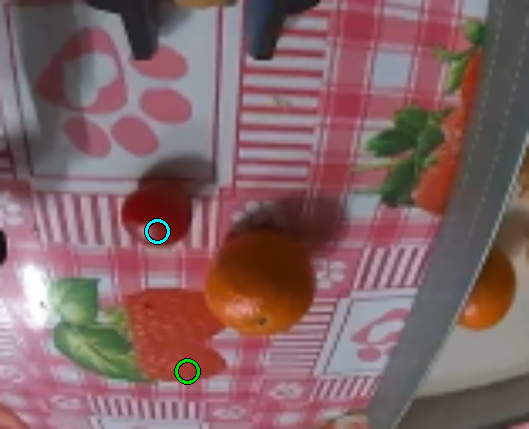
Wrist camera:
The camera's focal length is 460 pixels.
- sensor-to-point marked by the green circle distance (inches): 8.9
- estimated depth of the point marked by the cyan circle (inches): 5.6
